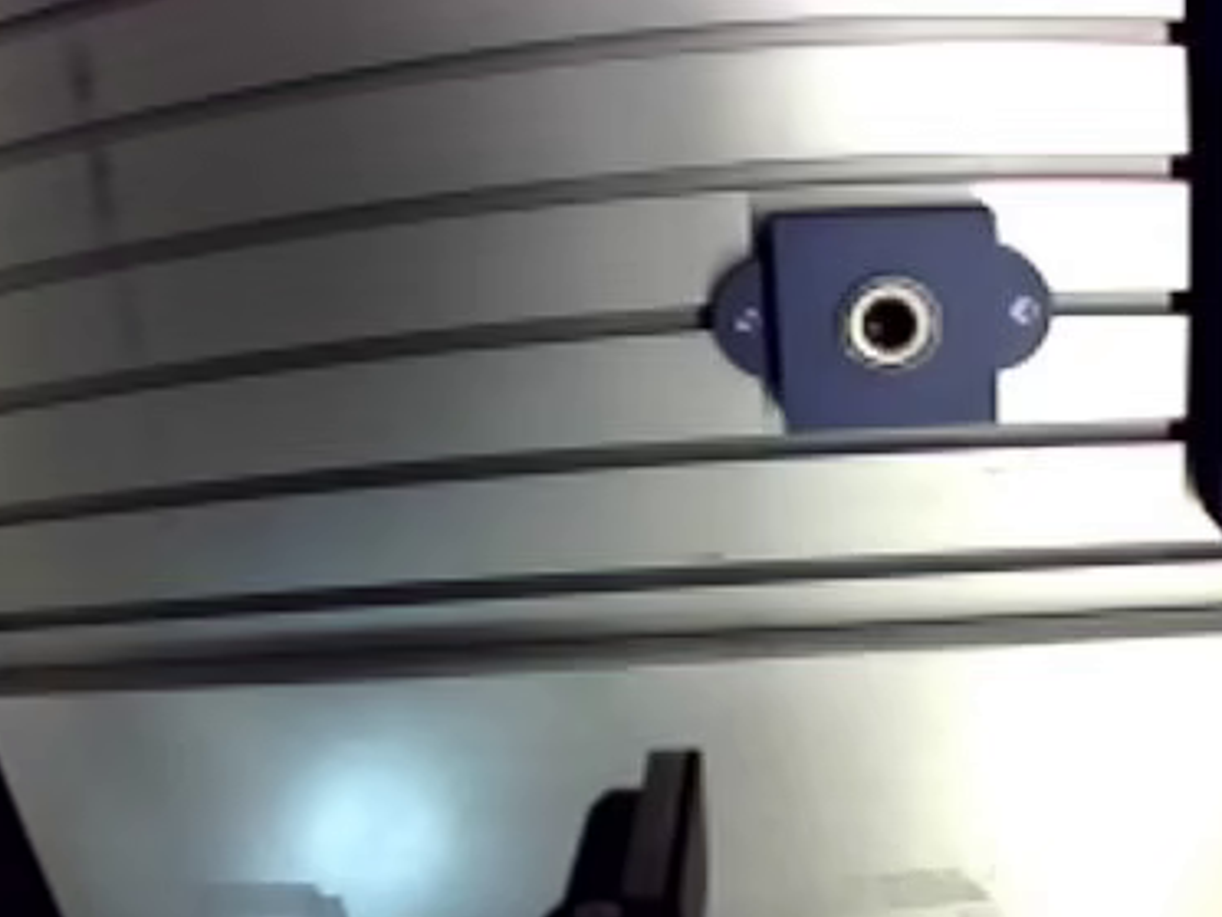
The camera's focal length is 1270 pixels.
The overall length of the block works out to 117 millimetres.
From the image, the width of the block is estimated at 76 millimetres.
